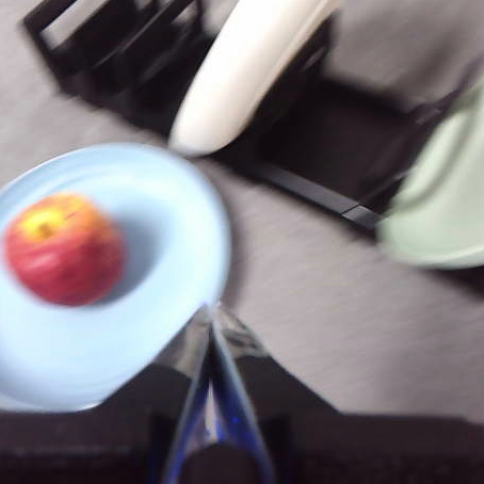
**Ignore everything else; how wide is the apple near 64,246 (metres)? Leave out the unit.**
0.08

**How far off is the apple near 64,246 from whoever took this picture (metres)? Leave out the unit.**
0.29

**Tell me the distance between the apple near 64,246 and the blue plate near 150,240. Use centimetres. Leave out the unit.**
8

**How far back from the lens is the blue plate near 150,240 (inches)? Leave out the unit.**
14

